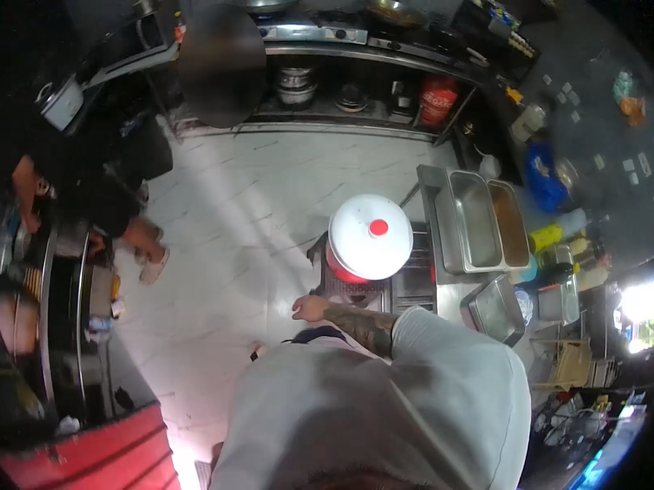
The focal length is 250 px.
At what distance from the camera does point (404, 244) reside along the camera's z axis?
751mm

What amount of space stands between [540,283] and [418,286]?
34.40 inches

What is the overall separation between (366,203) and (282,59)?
1.331 m

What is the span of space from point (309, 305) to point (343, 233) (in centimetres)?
23.1

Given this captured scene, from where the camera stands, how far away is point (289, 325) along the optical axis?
1394mm

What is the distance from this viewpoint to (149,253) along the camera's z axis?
1.322m

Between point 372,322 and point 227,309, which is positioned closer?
point 372,322

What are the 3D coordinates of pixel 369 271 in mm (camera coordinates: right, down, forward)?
(126, 79, 732)

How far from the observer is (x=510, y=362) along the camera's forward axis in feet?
0.559

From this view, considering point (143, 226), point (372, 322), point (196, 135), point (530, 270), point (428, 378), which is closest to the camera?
point (428, 378)

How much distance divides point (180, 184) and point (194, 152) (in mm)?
262

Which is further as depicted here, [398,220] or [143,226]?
[143,226]

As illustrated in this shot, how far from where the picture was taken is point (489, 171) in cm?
142.9

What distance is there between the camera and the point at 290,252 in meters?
1.508

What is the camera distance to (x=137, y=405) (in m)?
1.048

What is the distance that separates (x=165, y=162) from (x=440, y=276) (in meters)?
1.864

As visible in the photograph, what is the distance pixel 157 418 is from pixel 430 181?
6.576 ft

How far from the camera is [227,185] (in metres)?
1.578

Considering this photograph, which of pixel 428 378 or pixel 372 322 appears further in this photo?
pixel 372 322

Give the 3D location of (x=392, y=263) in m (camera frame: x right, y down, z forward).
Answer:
(0.201, 0.056, 0.744)

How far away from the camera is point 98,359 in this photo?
1.063 m

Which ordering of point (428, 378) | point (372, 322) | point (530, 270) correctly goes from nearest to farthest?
1. point (428, 378)
2. point (372, 322)
3. point (530, 270)

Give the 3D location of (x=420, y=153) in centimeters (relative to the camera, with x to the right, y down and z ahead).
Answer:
(79.4, -75.2, 189.4)
